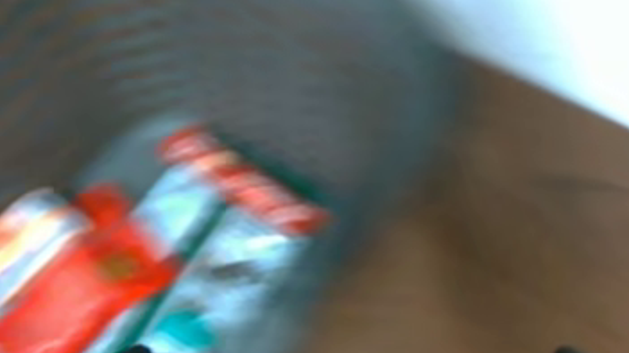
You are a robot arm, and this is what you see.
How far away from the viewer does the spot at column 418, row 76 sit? approximately 31.0 centimetres
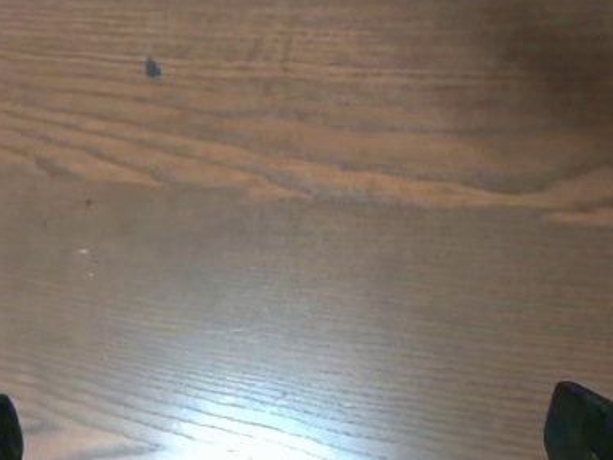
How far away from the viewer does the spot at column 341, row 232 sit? approximately 33.6 centimetres
